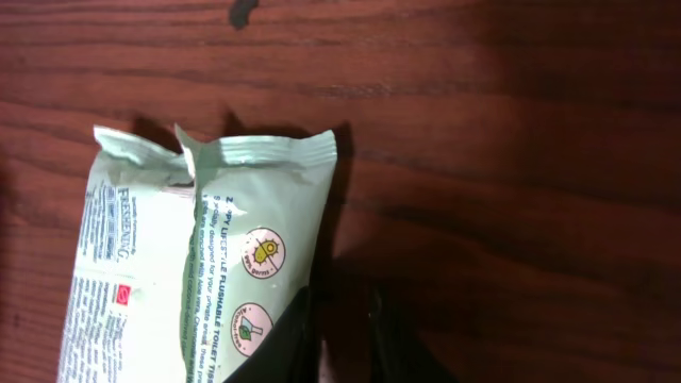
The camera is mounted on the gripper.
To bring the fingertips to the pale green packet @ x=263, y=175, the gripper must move 0.8 inches to the left, 1.4 inches up and 0.5 inches forward.
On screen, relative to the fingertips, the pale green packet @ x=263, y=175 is higher.
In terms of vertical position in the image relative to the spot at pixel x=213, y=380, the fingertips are further up.
